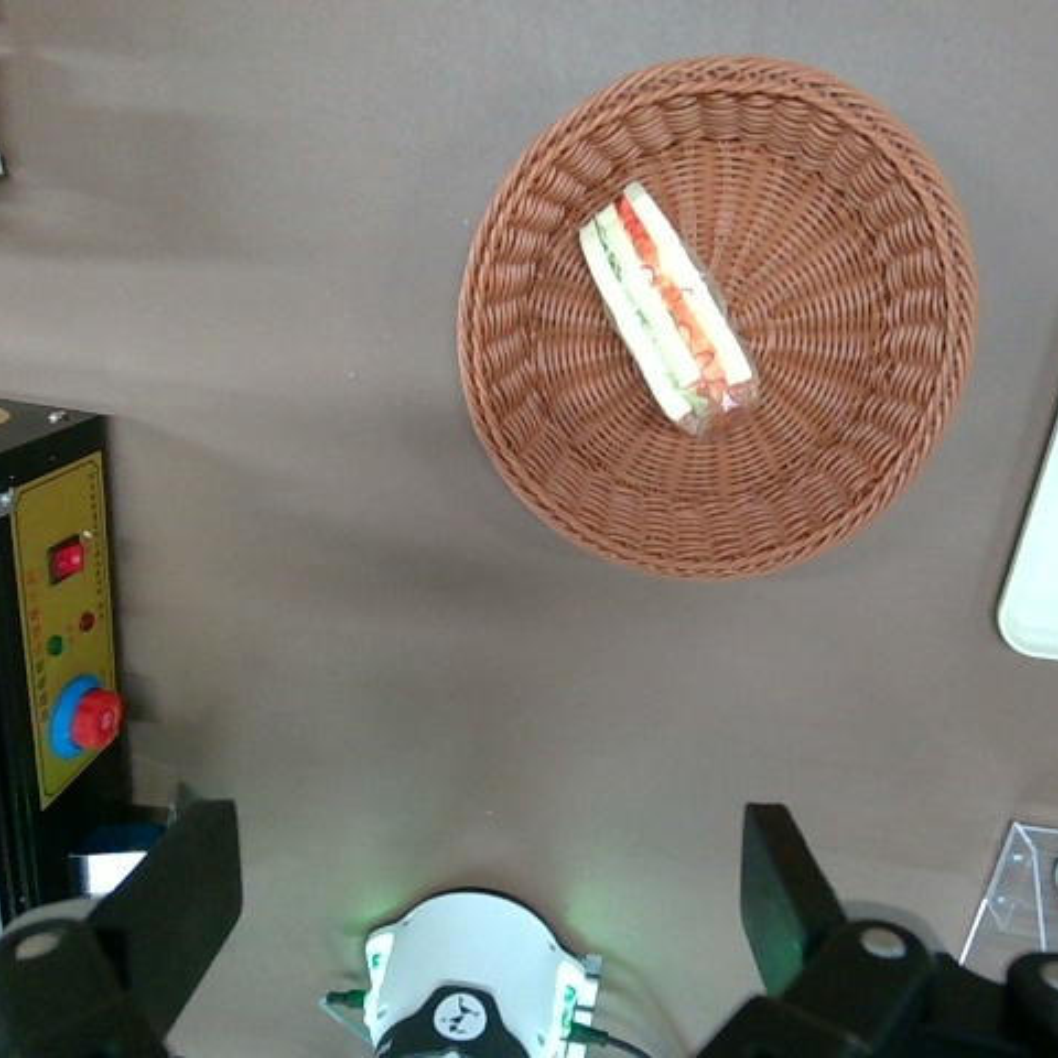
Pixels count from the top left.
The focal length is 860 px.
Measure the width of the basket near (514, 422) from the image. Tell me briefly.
About 29.0 centimetres, judging by the image.
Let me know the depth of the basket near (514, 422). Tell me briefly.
The camera is 53.2 centimetres from the basket near (514, 422).
